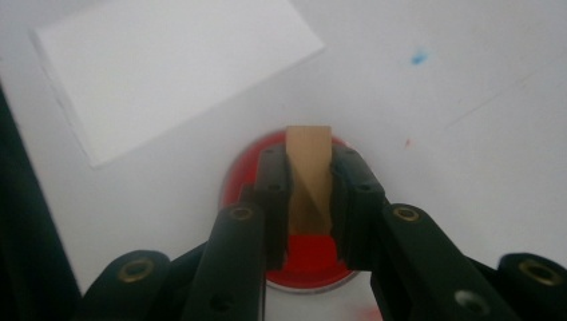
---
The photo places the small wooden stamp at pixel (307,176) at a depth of 9.6 cm.
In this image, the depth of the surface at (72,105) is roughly 16.3 cm.
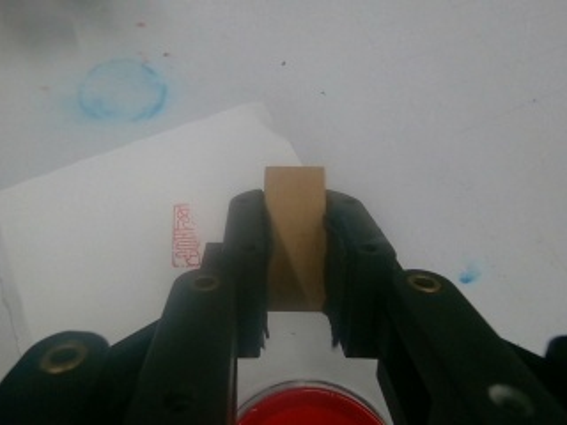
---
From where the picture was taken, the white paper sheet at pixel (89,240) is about 17.5 cm away.
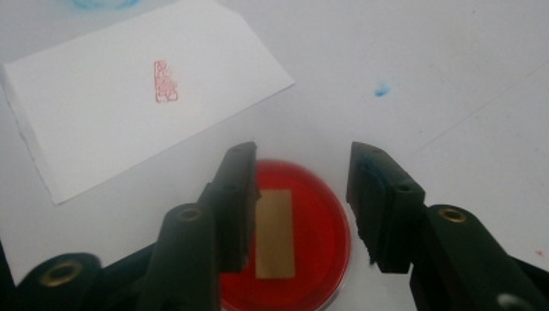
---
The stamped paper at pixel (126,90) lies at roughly 18.2 cm from the camera.
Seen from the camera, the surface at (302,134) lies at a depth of 18.0 cm.
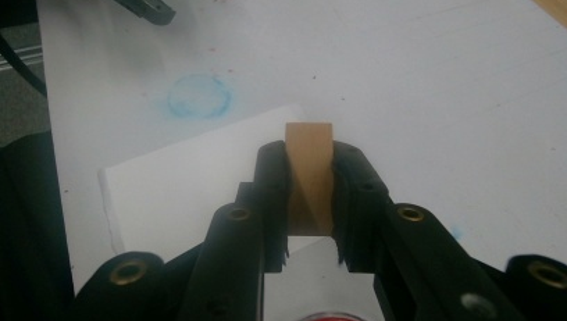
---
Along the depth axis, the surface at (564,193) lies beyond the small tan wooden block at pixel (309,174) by 12.9 cm.
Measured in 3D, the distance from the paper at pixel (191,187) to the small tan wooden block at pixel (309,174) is 12.6 cm.
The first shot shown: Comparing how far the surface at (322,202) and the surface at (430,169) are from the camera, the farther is the surface at (430,169).
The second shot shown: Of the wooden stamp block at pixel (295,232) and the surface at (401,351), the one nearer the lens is the surface at (401,351).
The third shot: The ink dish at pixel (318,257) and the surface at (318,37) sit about 15.4 cm from each other.
